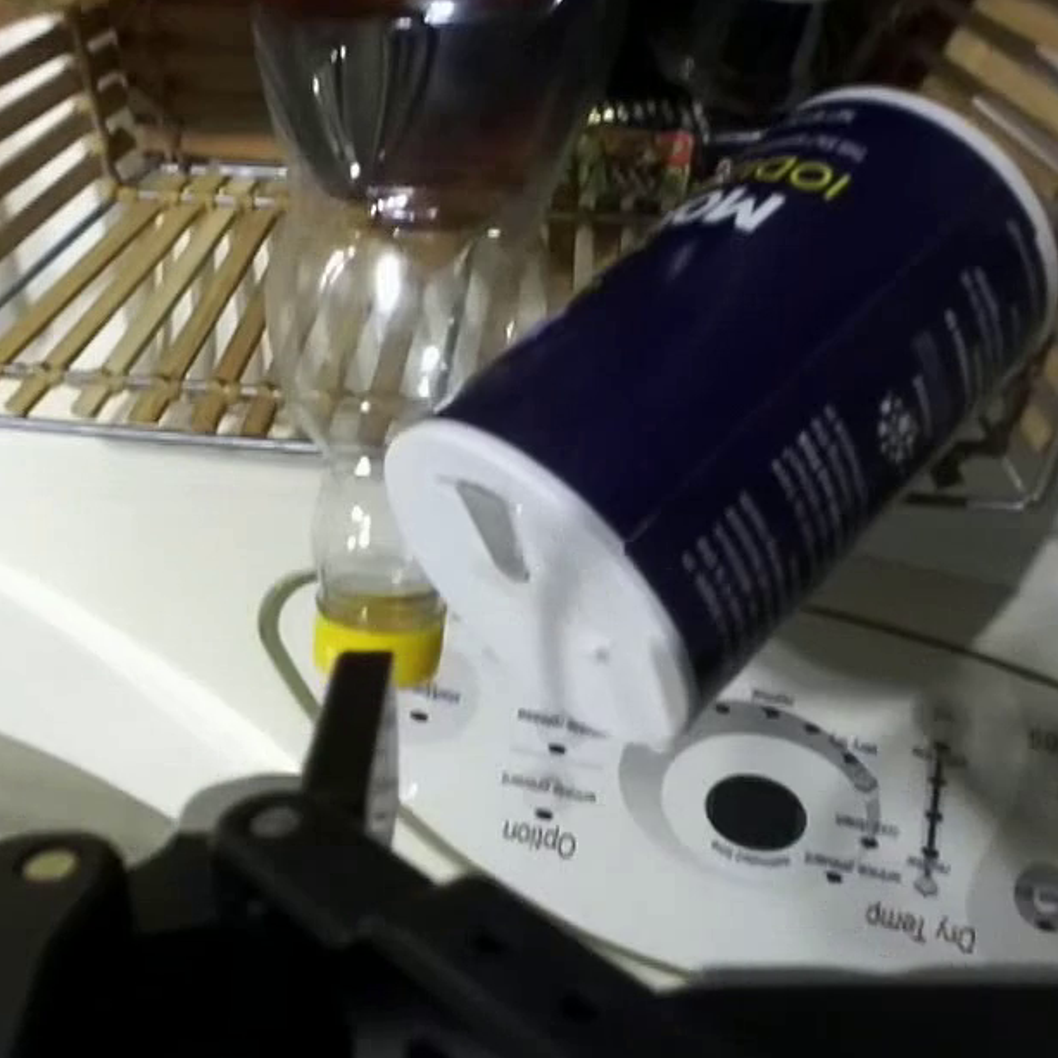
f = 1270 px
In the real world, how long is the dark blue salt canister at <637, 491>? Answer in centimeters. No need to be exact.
16 centimeters

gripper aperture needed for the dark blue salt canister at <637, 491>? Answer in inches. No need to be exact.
3 inches

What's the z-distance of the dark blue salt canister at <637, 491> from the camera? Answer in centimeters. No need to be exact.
24 centimeters

